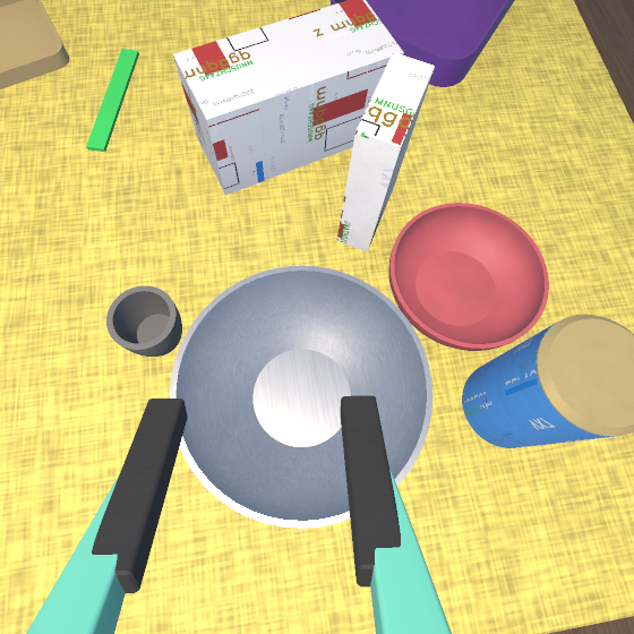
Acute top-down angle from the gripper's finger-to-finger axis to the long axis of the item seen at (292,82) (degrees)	25
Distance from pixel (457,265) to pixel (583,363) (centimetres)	17
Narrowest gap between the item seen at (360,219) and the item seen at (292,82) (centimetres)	4
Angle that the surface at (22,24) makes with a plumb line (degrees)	90
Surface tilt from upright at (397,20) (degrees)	90
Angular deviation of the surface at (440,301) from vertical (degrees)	90
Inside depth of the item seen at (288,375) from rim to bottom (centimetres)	5
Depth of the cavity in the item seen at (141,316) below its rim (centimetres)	4
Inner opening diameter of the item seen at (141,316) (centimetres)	4
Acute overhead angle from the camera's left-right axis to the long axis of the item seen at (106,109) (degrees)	83
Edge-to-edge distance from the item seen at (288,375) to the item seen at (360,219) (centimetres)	5
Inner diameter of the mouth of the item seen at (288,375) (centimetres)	17
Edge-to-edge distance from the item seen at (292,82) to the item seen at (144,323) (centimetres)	11
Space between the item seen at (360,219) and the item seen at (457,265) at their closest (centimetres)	2
